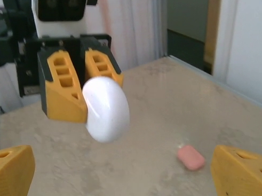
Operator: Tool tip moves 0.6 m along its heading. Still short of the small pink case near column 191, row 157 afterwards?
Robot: no
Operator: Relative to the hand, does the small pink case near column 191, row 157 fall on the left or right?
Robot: right
